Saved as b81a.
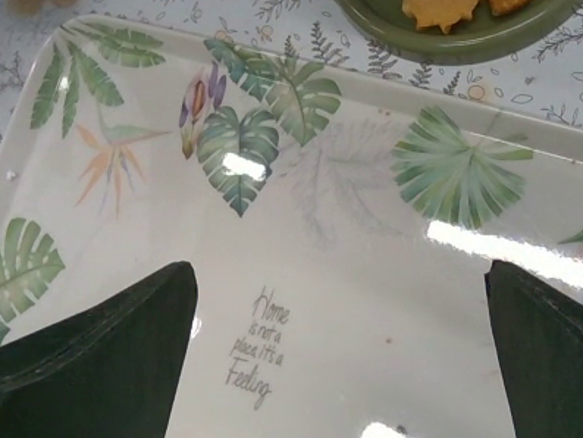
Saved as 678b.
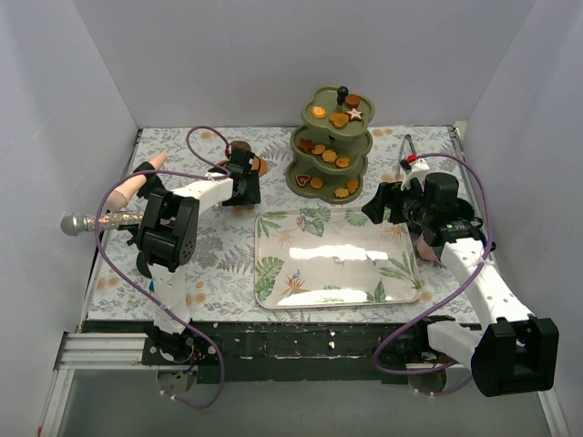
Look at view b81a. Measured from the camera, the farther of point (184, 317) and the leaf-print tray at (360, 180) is the leaf-print tray at (360, 180).
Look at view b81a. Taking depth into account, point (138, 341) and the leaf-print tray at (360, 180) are 8.7 inches apart.
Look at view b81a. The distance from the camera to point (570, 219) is 10.6 inches.
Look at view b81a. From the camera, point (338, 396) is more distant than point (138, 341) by 7.5 inches.
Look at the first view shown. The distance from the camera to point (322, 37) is 13.6 inches.
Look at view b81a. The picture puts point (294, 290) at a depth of 12.8 inches.
